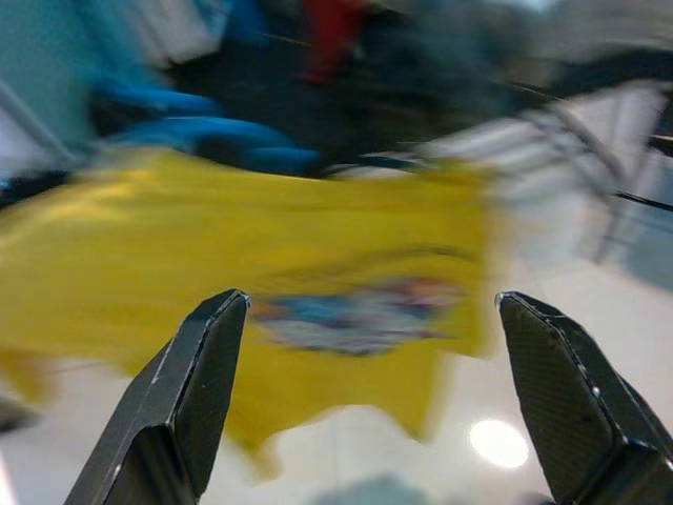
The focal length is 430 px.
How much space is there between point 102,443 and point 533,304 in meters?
0.093

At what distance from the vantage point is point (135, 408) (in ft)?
0.227

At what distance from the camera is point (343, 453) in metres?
0.878

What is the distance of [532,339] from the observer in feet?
0.312

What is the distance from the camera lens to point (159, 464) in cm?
6.6

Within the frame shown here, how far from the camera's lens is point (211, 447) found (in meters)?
0.082

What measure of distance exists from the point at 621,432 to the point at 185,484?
0.071 meters

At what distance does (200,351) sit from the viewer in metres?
0.080

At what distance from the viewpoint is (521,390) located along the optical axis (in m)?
0.102

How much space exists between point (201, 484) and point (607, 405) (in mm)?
72

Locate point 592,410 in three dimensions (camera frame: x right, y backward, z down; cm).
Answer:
(4.4, -7.2, 2.8)

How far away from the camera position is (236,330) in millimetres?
104

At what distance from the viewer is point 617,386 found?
7.3 cm

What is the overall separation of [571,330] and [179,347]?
7.8 cm

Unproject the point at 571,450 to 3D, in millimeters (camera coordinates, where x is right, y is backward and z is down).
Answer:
(42, -77, 37)

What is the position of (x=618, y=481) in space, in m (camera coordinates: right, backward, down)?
(0.045, -0.067, 0.037)
